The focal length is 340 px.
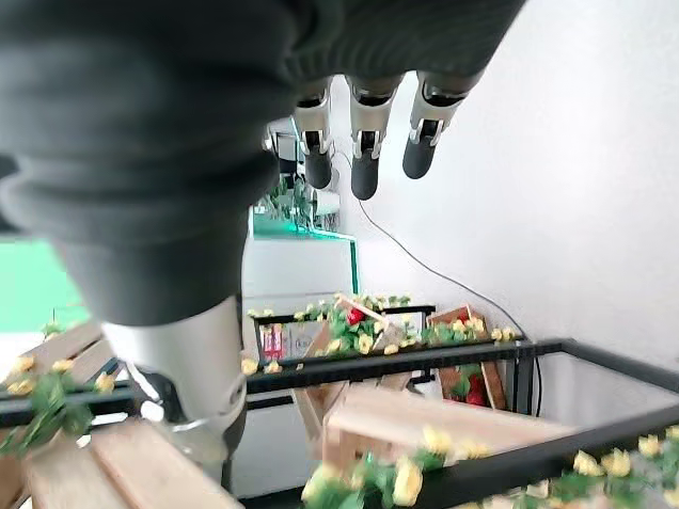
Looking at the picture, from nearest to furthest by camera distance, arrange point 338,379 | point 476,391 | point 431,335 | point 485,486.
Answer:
point 485,486 < point 338,379 < point 431,335 < point 476,391

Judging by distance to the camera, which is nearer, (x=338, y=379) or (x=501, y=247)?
(x=338, y=379)

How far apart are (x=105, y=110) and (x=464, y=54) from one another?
0.070 metres

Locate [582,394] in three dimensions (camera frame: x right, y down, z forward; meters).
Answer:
(0.586, 0.339, 0.829)

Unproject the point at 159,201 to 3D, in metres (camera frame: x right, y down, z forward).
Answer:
(-0.029, -0.009, 0.054)

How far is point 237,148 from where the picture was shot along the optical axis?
0.058 meters

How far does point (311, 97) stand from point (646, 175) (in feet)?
2.822

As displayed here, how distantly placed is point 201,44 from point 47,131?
0.025m

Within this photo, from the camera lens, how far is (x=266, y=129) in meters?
0.063

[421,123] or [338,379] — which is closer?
[421,123]

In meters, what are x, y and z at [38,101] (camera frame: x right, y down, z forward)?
(-0.040, -0.020, 0.044)

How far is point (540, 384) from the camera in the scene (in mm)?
932

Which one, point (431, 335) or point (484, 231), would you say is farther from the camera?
point (484, 231)

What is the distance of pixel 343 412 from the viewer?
55.9 centimetres

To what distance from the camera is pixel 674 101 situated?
66.7cm

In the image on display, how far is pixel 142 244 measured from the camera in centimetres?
5.7

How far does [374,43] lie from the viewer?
0.066m

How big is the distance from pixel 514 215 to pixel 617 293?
1.146ft

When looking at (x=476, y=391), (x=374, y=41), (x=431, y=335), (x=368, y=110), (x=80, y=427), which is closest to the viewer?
(x=374, y=41)

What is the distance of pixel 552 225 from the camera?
91.4 cm

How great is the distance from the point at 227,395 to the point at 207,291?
0.101 ft

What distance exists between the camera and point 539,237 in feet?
3.117

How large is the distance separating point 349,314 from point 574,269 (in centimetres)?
59.3
